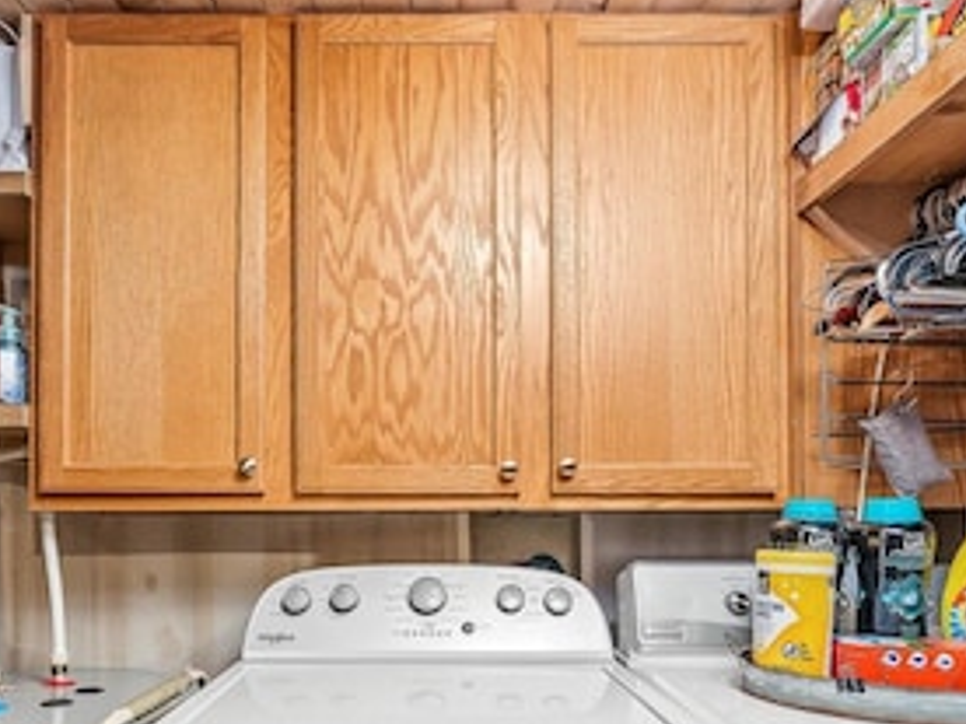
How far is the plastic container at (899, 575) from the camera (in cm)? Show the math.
Opposite edges: (896, 494), (896, 639)
Physical size ≈ 22.5 cm
Size in the image = 639 - 494 = 145 px
Focal length ≈ 950 px
Depth = focal length × physical size / size in the image = 950 × 22.5 / 145 = 147.4 cm
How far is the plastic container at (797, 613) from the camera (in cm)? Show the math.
Opposite edges: (797, 548), (791, 675)
Physical size ≈ 18.8 cm
Size in the image = √((797 - 791)² + (675 - 548)²) = 127 px
Depth = focal length × physical size / size in the image = 950 × 18.8 / 127 = 140.6 cm
